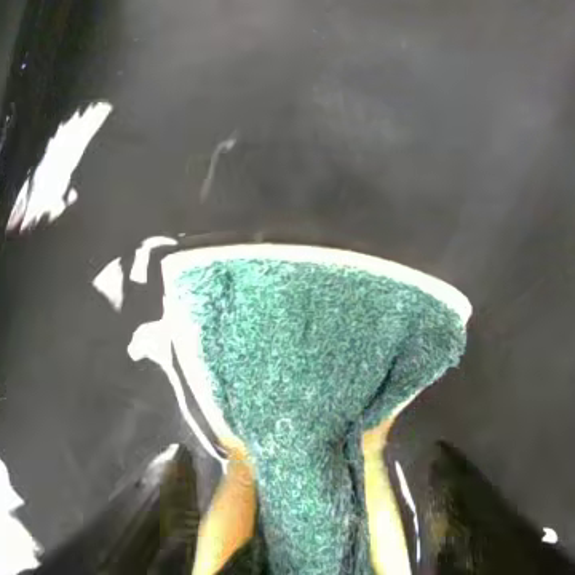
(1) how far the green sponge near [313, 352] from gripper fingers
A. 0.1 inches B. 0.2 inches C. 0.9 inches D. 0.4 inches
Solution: C
